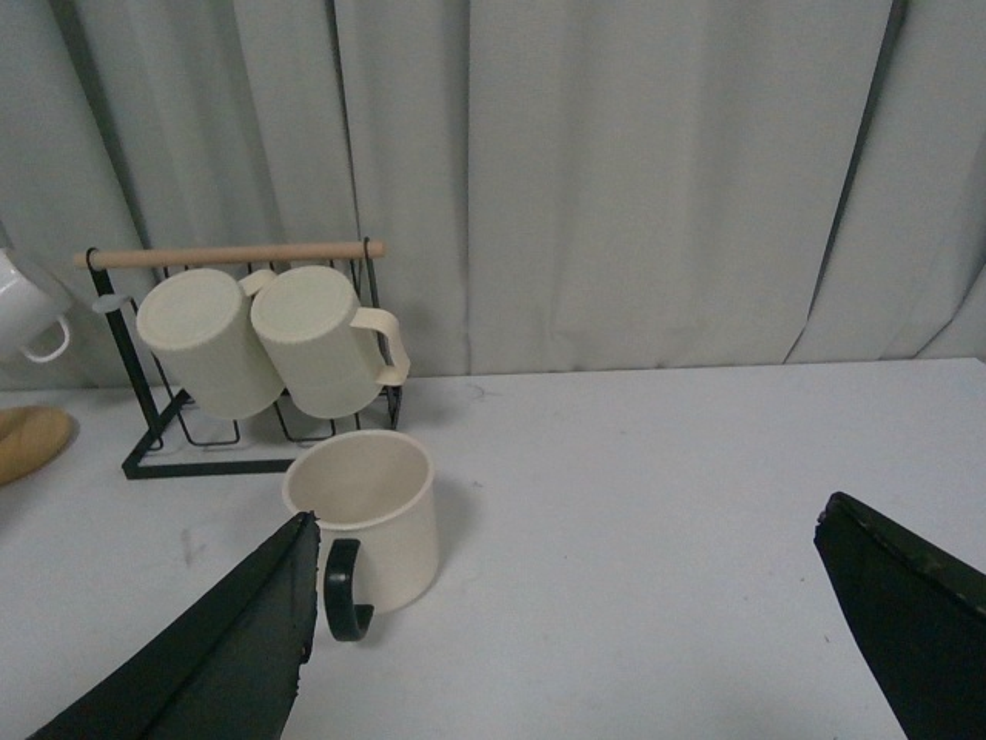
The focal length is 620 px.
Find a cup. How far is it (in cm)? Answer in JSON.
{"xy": [364, 481], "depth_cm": 44.1}
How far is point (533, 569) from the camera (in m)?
0.426
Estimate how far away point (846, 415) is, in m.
0.574
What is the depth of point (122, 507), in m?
0.488
